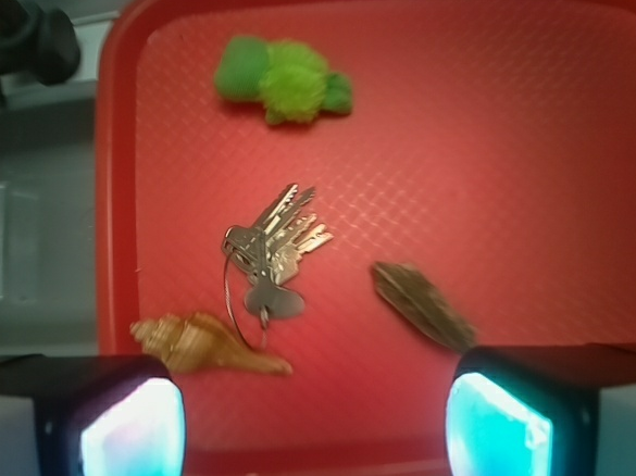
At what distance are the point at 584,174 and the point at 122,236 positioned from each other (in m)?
0.28

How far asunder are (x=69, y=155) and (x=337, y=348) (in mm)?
215

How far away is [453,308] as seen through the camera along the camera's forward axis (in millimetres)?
201

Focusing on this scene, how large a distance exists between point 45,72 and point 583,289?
37.2 cm

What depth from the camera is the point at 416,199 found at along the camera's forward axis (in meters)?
0.21

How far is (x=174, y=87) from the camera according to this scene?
226mm

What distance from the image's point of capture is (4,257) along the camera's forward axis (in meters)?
0.22

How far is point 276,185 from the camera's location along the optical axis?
215mm

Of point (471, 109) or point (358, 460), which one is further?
point (471, 109)

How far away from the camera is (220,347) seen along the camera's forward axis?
186 millimetres

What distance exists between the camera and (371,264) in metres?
0.21

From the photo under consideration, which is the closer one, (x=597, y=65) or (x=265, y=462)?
(x=265, y=462)

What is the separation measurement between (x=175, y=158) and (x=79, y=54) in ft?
0.38

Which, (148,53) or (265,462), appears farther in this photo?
(148,53)

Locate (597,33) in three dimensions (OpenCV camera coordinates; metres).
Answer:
(0.190, -0.140, 0.228)

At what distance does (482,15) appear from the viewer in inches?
9.04

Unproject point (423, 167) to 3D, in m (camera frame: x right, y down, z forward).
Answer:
(0.063, -0.042, 0.216)

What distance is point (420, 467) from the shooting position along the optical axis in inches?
7.31

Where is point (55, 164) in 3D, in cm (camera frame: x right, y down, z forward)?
(-17.6, -5.0, 22.8)

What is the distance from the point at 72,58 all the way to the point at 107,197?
4.61 inches

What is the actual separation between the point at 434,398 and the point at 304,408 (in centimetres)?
7.3
